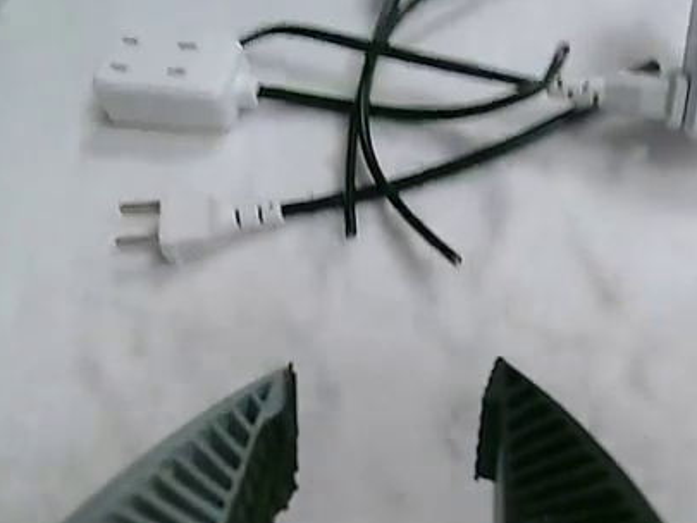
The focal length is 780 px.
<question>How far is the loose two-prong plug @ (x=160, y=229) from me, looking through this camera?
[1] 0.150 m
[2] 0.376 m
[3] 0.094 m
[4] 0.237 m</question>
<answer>[4]</answer>
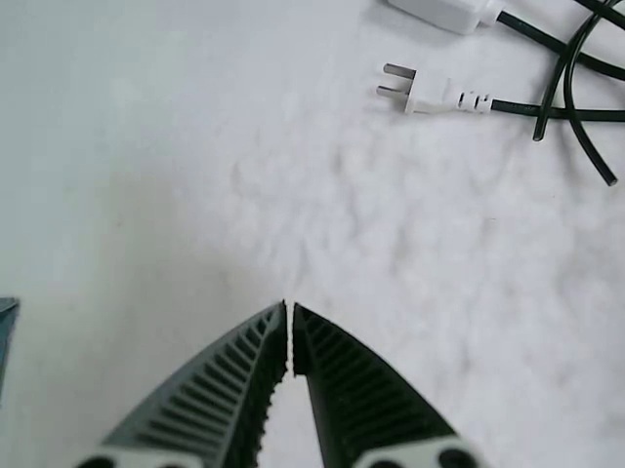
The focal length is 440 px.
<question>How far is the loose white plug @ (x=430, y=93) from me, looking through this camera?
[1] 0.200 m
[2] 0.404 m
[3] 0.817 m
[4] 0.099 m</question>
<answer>[1]</answer>
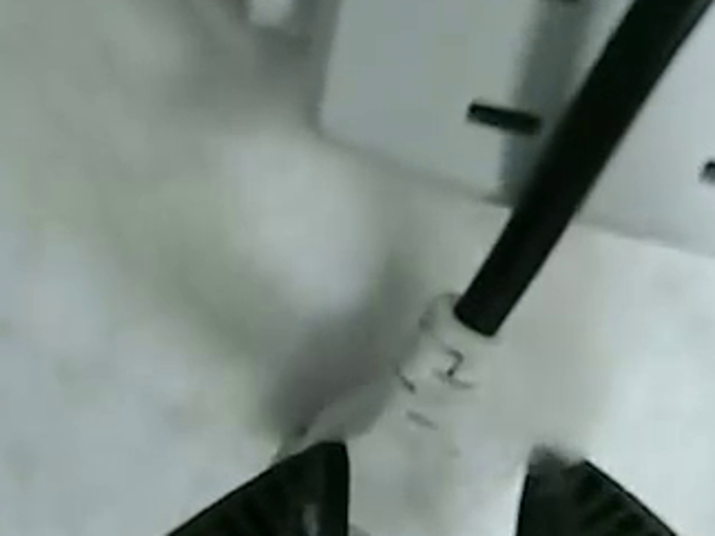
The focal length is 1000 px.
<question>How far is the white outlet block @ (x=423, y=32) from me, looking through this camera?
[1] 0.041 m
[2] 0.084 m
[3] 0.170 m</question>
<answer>[2]</answer>
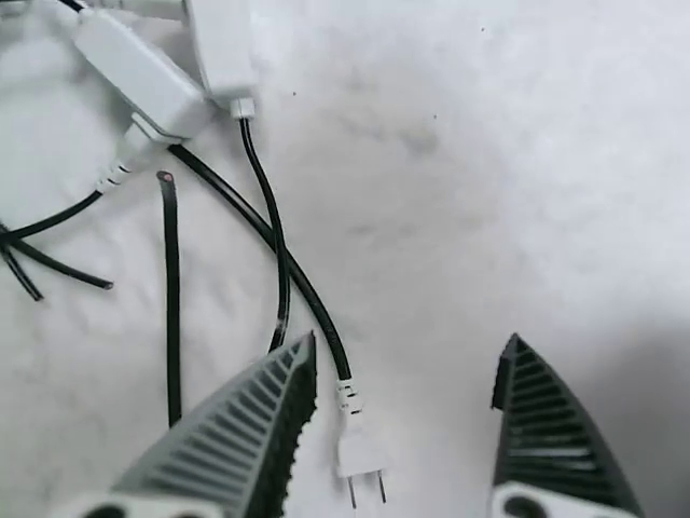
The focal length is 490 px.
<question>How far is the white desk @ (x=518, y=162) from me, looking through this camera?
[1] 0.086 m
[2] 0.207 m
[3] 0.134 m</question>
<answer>[2]</answer>
